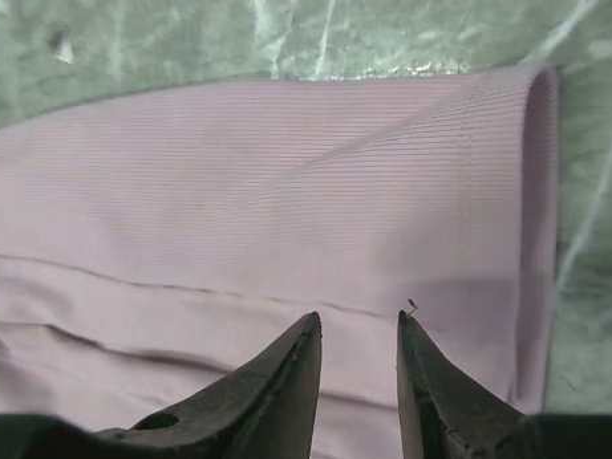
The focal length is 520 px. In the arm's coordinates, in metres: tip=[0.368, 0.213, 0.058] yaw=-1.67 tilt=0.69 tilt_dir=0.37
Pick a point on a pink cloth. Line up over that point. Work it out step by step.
Pink cloth: at (133, 242)
Going straight down, the gripper lands at: (393, 293)
Error right in the picture ≈ -0.107 m
Error up in the picture ≈ 0.011 m
Picture right, in the arm's axes = (cos(yaw), sin(yaw)) = (cos(-1.67), sin(-1.67)) = (-0.099, -0.995)
Picture up, in the arm's axes = (-sin(yaw), cos(yaw)) = (0.995, -0.099)
Move = error right * picture right + error up * picture up = -0.107 * (-0.099, -0.995) + 0.011 * (0.995, -0.099) = (0.022, 0.105) m
Target = tip + move = (0.368, 0.213) + (0.022, 0.105) = (0.390, 0.318) m
Length of the move = sqrt(0.022^2 + 0.105^2) = 0.107 m
Lined up before the move (within 0.02 m)? 0.107 >= 0.02, so no
